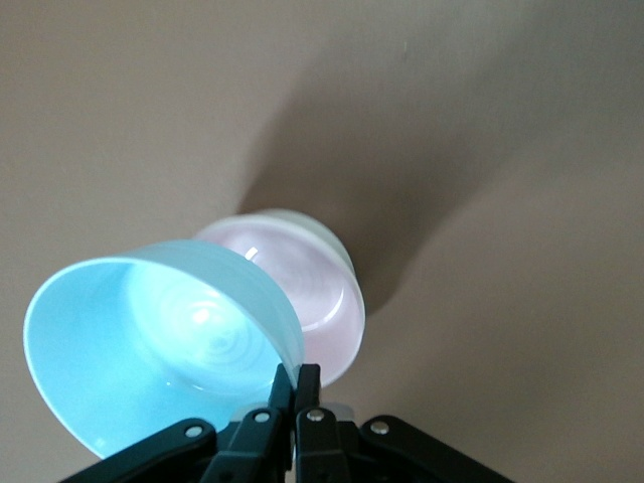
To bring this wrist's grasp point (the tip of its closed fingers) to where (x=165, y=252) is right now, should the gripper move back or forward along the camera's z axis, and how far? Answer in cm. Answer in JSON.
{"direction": "back", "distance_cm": 2.4}

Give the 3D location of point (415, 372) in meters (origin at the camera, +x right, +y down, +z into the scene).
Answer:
(0.067, 0.097, 0.290)

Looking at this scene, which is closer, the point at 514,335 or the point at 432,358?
the point at 514,335

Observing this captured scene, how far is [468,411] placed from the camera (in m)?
0.295

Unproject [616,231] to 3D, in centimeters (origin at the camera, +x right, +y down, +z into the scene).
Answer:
(16.7, -0.6, 22.1)

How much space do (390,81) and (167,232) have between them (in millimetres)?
183

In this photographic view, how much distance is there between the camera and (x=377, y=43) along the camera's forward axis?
206 millimetres

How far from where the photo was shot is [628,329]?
24.3 centimetres

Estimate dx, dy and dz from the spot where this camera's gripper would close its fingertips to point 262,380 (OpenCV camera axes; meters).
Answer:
(-0.019, 0.007, 0.024)

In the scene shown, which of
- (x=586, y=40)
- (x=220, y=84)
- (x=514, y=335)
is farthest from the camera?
(x=514, y=335)

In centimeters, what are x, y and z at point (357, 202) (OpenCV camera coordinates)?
(2.1, -2.5, 24.5)

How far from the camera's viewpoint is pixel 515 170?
218mm

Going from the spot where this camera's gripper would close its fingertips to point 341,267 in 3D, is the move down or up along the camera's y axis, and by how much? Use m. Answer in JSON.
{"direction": "up", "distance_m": 0.046}

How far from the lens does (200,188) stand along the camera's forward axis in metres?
0.262

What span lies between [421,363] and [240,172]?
18.6cm

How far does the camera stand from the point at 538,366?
0.267 metres

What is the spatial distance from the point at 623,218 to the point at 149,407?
10.51 inches

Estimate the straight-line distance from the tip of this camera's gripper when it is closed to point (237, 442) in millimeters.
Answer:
62

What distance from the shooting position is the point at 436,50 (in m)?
0.202

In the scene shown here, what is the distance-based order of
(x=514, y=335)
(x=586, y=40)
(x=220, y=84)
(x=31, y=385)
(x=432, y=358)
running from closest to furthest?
1. (x=586, y=40)
2. (x=220, y=84)
3. (x=514, y=335)
4. (x=432, y=358)
5. (x=31, y=385)

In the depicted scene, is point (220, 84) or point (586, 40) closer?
point (586, 40)

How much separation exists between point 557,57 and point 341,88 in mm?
110

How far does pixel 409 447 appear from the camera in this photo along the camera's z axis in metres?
0.100

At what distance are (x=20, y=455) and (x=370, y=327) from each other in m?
0.429

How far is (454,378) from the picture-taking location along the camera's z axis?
0.937 feet
